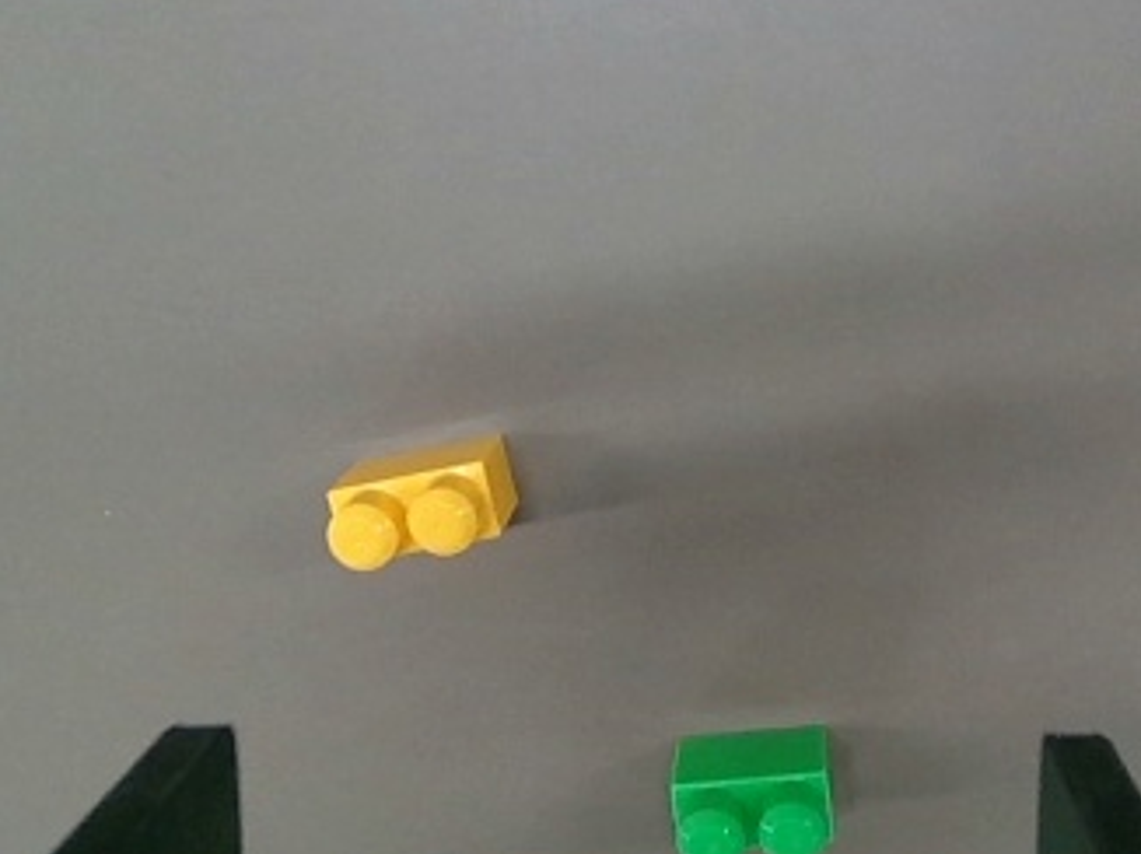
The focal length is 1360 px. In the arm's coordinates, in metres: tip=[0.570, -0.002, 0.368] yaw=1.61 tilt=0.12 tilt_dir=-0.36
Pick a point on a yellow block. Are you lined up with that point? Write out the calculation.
Yellow block: pixel (446, 498)
Going straight down, the gripper lands at: (748, 222)
Error right in the picture ≈ -0.111 m
Error up in the picture ≈ -0.093 m
Picture right, in the arm's axes = (cos(yaw), sin(yaw)) = (cos(1.61), sin(1.61)) = (-0.039, 0.999)
Picture up, in the arm's axes = (-sin(yaw), cos(yaw)) = (-0.999, -0.039)
Move = error right × picture right + error up × picture up = -0.111 × (-0.039, 0.999) + (-0.093) × (-0.999, -0.039) = (0.097, -0.107) m
Target = tip + move = (0.570, -0.002) + (0.097, -0.107) = (0.667, -0.109) m
Length of the move = √(0.097² + (-0.107)²) = 0.144 m
Lined up (within 0.02 m)? 0.144 ≥ 0.02, so no
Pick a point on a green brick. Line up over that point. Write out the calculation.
Green brick: pixel (757, 785)
Going straight down, the gripper lands at: (748, 222)
Error right in the picture ≈ 0.002 m
Error up in the picture ≈ -0.218 m
Picture right, in the arm's axes = (cos(yaw), sin(yaw)) = (cos(1.61), sin(1.61)) = (-0.039, 0.999)
Picture up, in the arm's axes = (-sin(yaw), cos(yaw)) = (-0.999, -0.039)
Move = error right × picture right + error up × picture up = 0.002 × (-0.039, 0.999) + (-0.218) × (-0.999, -0.039) = (0.218, 0.010) m
Target = tip + move = (0.570, -0.002) + (0.218, 0.010) = (0.788, 0.008) m
Length of the move = √(0.218² + 0.010²) = 0.218 m
Lined up before the move (within 0.02 m)? 0.218 ≥ 0.02, so no
